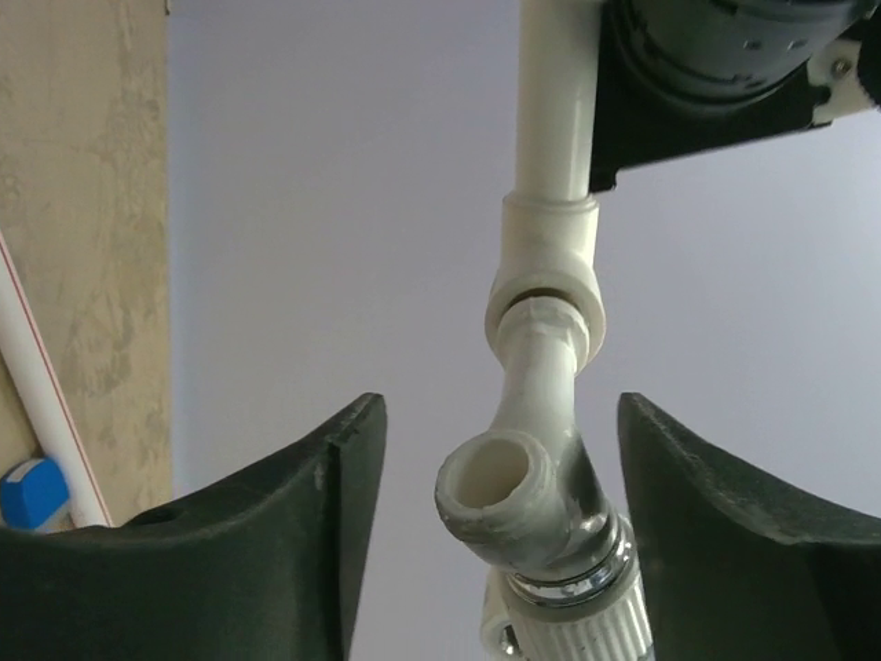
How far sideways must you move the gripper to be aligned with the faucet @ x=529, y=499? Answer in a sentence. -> That's 0.5 cm right.
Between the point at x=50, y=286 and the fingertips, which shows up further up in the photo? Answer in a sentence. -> The point at x=50, y=286 is further up in the photo.
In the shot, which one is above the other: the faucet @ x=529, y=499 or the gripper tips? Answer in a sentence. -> The gripper tips appear above the faucet @ x=529, y=499 in the shot.
